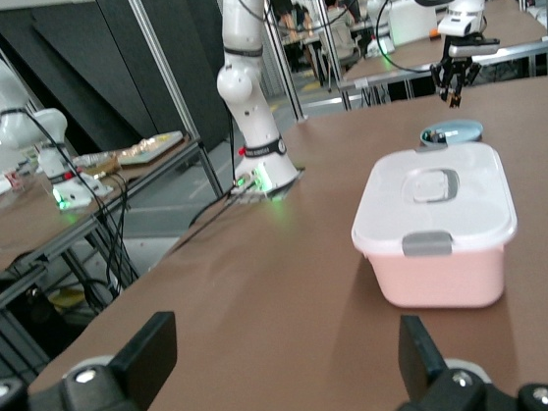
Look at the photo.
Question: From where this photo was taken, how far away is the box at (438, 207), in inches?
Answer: 23.6

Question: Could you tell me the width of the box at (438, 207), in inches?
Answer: 9.5

